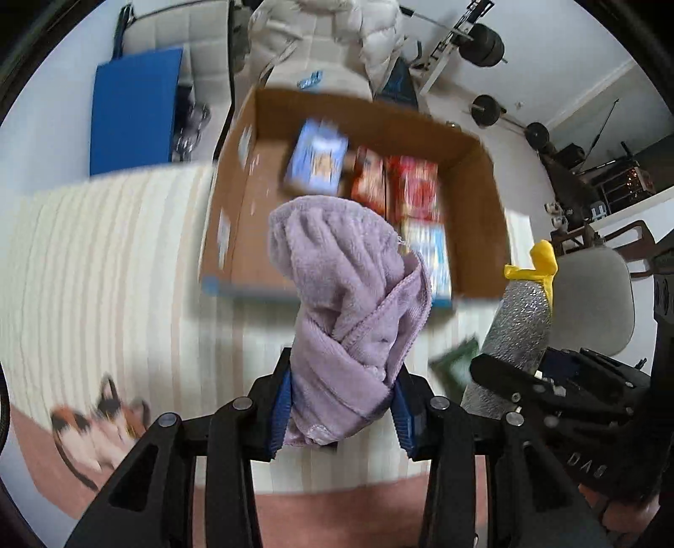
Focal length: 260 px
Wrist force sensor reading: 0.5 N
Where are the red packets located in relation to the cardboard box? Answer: The red packets are inside the cardboard box.
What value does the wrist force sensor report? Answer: The wrist force sensor reports 0.5 N.
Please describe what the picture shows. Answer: A black gripper holds a soft purple cloth above a striped surface, near an open cardboard box of packaged goods, with chairs and weightlifting equipment in the background.
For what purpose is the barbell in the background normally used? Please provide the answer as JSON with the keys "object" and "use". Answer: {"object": "barbell", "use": "weight training"}
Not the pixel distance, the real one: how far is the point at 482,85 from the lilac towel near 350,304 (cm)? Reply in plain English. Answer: Somewhere around 245.8 centimeters.
